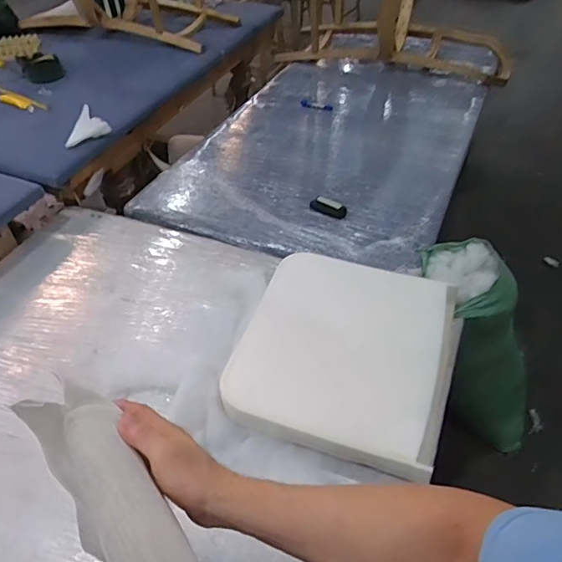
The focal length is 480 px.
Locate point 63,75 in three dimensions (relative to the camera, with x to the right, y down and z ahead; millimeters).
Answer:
(-827, -783, 1838)

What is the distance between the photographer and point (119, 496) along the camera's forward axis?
16.73 inches

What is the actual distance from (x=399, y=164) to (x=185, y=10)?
5.477 feet

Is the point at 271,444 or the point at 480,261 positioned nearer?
the point at 271,444

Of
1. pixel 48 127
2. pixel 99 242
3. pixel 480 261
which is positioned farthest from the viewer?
pixel 48 127

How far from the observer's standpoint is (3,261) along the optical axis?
1.350 meters

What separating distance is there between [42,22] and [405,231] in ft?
6.555

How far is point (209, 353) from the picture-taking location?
107.4cm

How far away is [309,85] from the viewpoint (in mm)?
2075

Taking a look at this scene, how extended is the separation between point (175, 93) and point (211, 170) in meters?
0.522

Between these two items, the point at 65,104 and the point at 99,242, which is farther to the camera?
the point at 65,104

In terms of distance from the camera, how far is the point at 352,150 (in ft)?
5.429

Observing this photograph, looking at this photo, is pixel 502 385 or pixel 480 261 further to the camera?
pixel 502 385

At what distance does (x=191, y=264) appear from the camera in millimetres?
1284

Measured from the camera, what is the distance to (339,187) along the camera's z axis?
150.6 cm

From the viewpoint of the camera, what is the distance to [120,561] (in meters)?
0.393

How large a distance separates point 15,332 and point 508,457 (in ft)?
4.831

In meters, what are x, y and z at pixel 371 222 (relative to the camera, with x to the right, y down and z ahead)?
(0.259, -0.166, 1.366)

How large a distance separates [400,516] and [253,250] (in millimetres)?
966

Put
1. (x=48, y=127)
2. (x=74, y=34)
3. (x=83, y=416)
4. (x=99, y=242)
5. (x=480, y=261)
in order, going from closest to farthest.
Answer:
(x=83, y=416) → (x=480, y=261) → (x=99, y=242) → (x=48, y=127) → (x=74, y=34)

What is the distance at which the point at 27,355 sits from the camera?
1.095 meters

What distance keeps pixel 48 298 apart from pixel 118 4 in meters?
1.678

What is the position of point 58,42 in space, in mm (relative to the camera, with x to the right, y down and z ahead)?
(-982, -1053, 2124)
